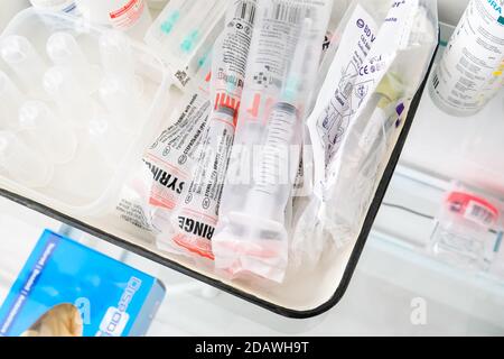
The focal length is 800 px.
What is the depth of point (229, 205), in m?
0.54
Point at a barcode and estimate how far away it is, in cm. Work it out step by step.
Location: (479, 214)
Opposite edges: (467, 208), (493, 220)
Size in pixels = √((493 − 467)² + (220 − 208)²) = 29 px
Actual size ≈ 2.4 cm
Distance = focal length × actual size / size in pixels = 800 × 2.4 / 29 = 66.2 cm
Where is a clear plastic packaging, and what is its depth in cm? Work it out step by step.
Location: (168, 166)
Opposite edges: (141, 233), (208, 58)
Size in pixels = √((208 − 141)² + (233 − 58)²) = 187 px
Actual size ≈ 13.2 cm
Distance = focal length × actual size / size in pixels = 800 × 13.2 / 187 = 56.5 cm
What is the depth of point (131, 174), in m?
0.57
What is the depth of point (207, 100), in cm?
59.5
